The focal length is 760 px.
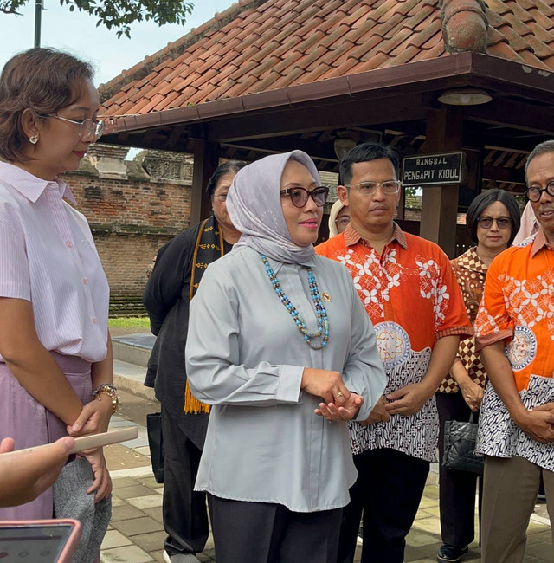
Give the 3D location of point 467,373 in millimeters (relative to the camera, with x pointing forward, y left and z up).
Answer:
(4238, -1063, -516)

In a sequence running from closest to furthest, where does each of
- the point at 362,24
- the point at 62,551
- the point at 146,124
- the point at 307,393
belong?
1. the point at 62,551
2. the point at 307,393
3. the point at 362,24
4. the point at 146,124

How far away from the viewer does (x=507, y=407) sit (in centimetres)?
316

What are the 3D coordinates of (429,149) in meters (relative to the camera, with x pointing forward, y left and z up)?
(6.34, -1.28, 1.11)

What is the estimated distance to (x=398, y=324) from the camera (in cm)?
331

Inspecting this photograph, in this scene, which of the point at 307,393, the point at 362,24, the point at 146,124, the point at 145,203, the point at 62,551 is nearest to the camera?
the point at 62,551

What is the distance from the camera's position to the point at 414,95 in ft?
21.3

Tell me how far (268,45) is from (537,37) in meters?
3.15

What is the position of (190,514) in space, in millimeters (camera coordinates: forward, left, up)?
(4105, 467, -1264)

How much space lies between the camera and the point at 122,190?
68.1ft

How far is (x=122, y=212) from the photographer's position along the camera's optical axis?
818 inches

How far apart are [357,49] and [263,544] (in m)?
4.90

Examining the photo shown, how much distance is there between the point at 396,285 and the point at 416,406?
0.53 m

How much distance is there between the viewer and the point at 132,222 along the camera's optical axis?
824 inches

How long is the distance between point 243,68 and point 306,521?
6.08m

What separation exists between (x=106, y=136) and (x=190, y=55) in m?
1.55

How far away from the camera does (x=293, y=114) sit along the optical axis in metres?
7.98

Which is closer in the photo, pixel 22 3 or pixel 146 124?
pixel 146 124

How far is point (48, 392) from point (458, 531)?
9.49ft

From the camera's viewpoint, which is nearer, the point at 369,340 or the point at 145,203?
the point at 369,340

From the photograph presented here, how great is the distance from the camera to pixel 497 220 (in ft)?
14.3

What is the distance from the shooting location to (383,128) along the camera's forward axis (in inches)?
350
